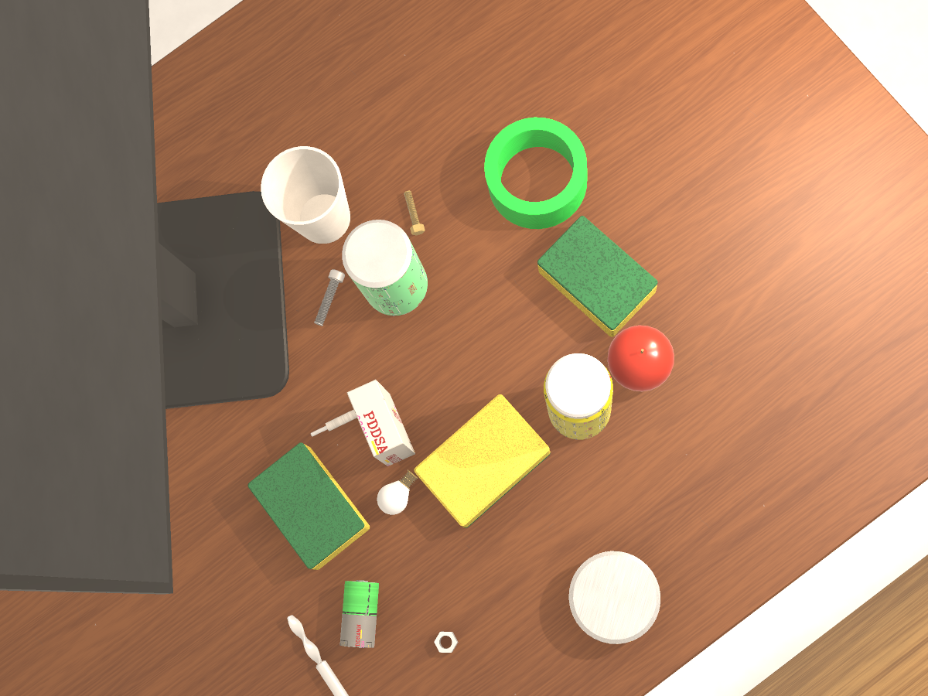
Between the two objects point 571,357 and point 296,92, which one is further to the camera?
point 296,92

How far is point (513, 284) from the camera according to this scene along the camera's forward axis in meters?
1.254

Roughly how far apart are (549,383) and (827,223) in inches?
14.16

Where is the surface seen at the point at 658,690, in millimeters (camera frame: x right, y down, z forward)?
(310, 545, 1967)

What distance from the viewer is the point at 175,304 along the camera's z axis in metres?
1.204

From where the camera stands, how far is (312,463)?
120.1cm

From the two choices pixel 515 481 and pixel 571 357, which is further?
pixel 515 481

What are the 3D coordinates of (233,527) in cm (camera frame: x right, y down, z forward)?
(-23.1, 17.9, 123.3)

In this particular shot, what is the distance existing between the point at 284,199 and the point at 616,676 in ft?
1.866

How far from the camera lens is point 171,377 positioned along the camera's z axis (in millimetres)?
1261

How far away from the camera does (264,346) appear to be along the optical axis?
1.257m

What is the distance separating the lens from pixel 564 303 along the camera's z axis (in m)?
1.245

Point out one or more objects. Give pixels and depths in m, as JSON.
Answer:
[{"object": "sponge", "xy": [308, 506], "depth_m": 1.193}]

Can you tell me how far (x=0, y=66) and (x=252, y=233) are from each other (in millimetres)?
457

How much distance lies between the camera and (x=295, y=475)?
3.940 ft

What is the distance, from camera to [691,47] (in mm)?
1287

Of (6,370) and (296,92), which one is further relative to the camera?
(296,92)

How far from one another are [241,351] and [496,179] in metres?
0.312
